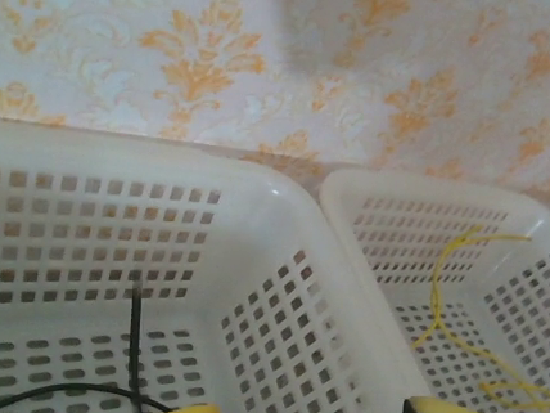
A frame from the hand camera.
Prompt: Which is farther away in this picture, the spot at (40, 171) or the spot at (233, 350)?
Response: The spot at (233, 350)

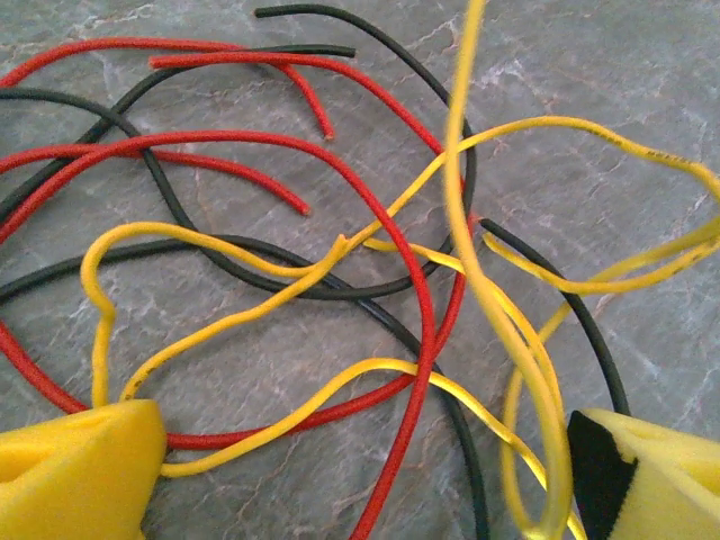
Prompt: Which is farther away in this picture, the spot at (601, 374) or the spot at (323, 510)?
Response: The spot at (601, 374)

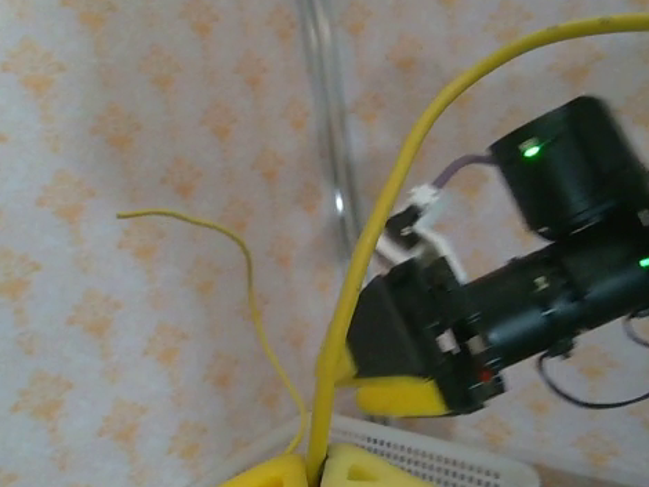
Prompt: Which is farther away in this picture, the spot at (351, 117) or the spot at (71, 197)?
Response: The spot at (351, 117)

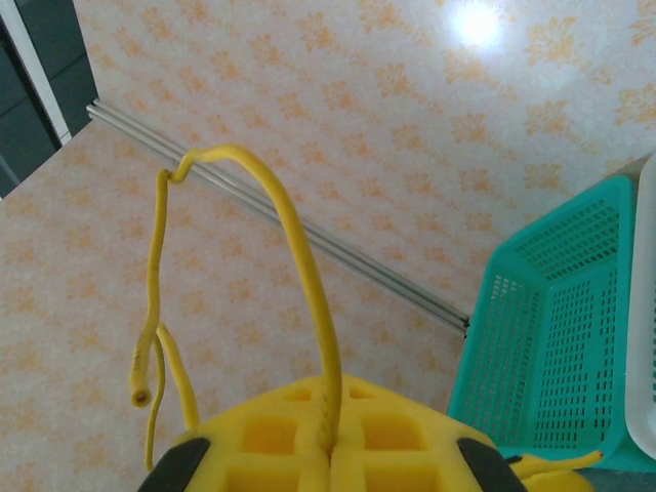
Prompt: Which is farther away in this picture, the spot at (274, 462) or the spot at (147, 246)?
Response: The spot at (147, 246)

